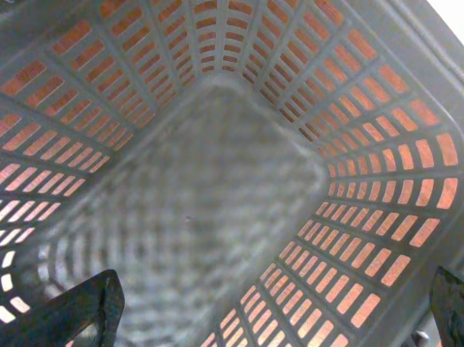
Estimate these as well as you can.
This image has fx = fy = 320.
- Check: the large grey plastic basket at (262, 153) lies to the left of the end effector?
- Yes
- How far ahead of the fingertips, along the approach axis, is the large grey plastic basket? Give it in metres.
- ~0.32 meters
